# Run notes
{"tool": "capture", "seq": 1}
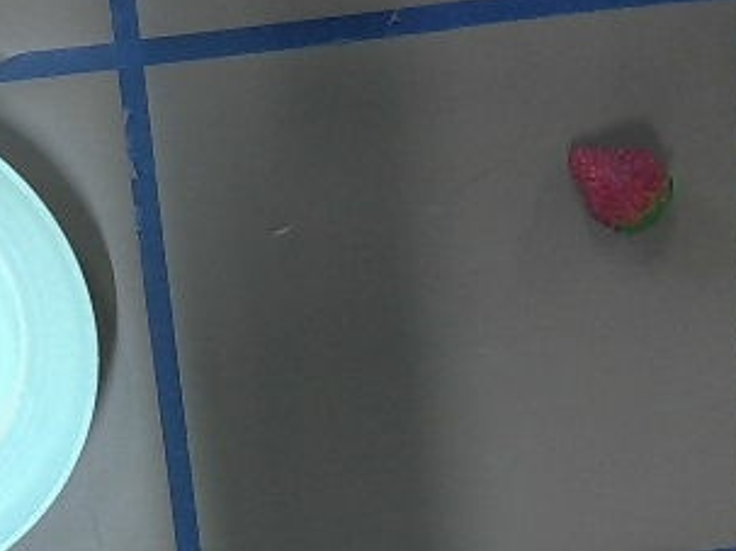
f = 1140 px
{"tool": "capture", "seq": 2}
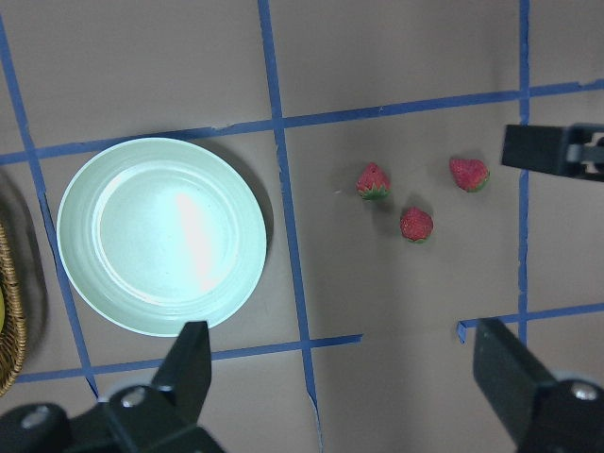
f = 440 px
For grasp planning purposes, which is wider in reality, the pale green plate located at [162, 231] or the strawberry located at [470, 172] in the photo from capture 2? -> pale green plate
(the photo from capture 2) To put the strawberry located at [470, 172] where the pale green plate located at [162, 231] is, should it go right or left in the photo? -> left
